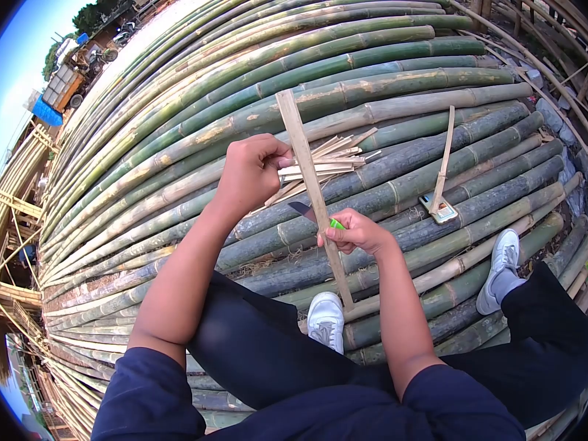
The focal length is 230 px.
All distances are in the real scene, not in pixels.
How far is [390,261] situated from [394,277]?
1.17 inches

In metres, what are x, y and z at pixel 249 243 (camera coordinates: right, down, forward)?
(-0.139, 0.073, 0.693)

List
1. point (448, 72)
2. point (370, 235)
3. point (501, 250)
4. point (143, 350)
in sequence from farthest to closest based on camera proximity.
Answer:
point (448, 72)
point (501, 250)
point (370, 235)
point (143, 350)

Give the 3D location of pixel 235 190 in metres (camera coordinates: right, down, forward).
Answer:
(-0.072, -0.037, 0.271)

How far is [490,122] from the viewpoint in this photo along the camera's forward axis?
0.548 meters

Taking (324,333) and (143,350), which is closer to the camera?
(143,350)

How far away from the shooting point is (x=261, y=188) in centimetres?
28.0

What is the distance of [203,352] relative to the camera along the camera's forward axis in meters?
0.326

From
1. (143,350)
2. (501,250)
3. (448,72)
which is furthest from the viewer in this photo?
(448,72)

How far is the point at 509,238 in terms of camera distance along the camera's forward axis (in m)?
0.459

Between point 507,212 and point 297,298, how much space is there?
744 mm

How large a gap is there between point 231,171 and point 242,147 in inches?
1.27

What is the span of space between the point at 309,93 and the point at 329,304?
0.722 meters

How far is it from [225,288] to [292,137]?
268 millimetres

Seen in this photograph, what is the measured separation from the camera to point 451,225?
0.547 meters

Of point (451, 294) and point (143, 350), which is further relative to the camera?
point (451, 294)

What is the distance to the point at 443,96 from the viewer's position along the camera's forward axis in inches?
25.13

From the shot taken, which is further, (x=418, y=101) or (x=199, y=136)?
(x=199, y=136)

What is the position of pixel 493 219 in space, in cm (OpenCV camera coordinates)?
(62.6, 0.2, 50.0)

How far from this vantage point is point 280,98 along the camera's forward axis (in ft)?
0.848

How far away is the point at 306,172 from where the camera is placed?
31.8 cm

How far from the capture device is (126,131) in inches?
47.35

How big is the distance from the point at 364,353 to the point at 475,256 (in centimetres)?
46.3
